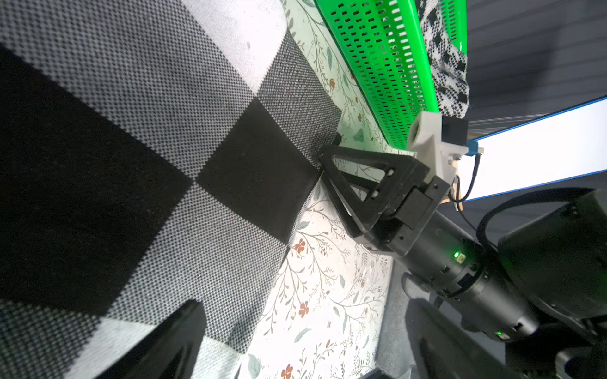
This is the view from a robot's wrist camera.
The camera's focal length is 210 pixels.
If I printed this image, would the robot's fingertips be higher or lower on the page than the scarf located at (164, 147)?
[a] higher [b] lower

[b]

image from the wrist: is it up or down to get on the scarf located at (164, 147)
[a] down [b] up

[b]

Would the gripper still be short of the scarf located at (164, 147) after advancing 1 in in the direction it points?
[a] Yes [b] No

[a]

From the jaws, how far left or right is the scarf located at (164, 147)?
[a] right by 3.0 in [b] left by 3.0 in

[b]

